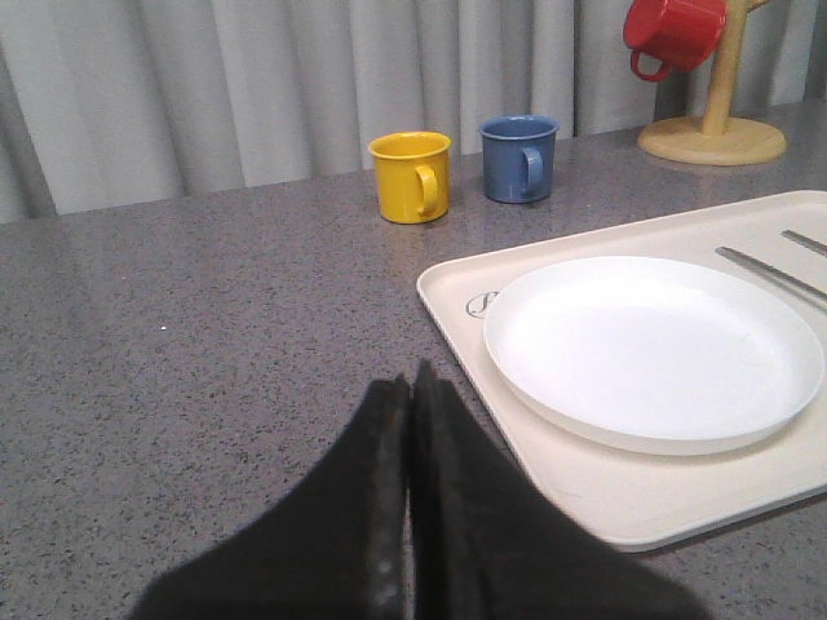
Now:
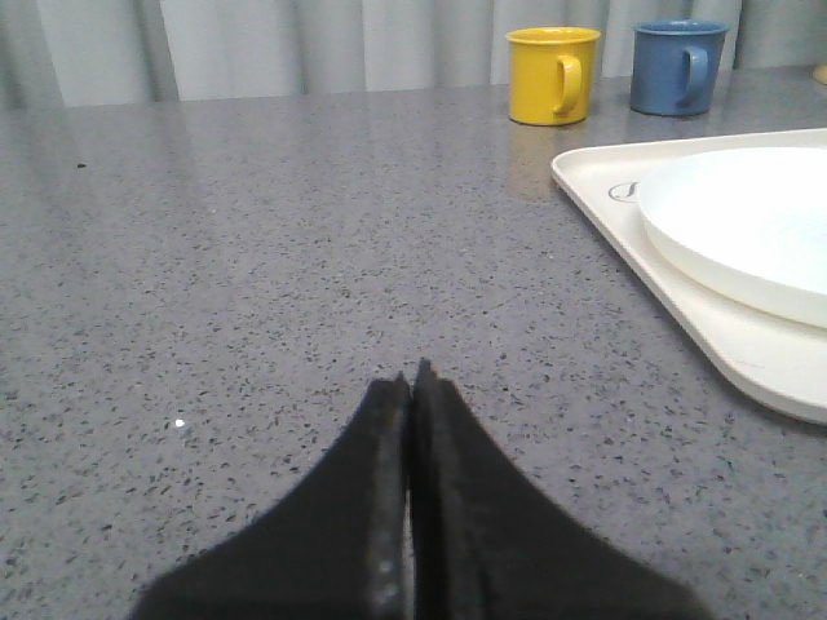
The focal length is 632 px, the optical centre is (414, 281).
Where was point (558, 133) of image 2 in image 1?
[424, 233]
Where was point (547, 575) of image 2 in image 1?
on the gripper
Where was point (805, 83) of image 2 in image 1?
[631, 152]
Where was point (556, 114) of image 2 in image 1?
[421, 214]
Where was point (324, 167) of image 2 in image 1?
[212, 296]
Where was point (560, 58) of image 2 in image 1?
[417, 170]
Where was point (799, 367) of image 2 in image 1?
[606, 493]
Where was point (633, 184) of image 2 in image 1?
[487, 295]
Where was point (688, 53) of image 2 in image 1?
[524, 154]
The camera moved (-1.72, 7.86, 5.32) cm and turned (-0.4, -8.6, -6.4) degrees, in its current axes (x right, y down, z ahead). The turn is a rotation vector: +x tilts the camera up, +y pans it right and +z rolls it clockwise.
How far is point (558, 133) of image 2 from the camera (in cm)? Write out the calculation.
In image 1: (424, 233)
Lens distortion: small
Corrected for the turn = (424, 233) rotated by (0.4, 8.6, 6.4) degrees = (525, 235)
Parallax in y = 235 - 133 = 102 px
Pixels from centre = 235 - 281 = -46 px
Depth = (focal length × move down - pixels from centre × move ahead) / parallax = (632 × 7.86 - (-46) × 5.32) / 102 = (4967.52 - (-244.72)) / 102 = 5212.24 / 102 = 51.1 cm
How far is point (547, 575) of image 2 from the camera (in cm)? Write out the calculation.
In image 1: it moves with the camera, so can't triangulate
Depth by eye ≈ 6.2 cm
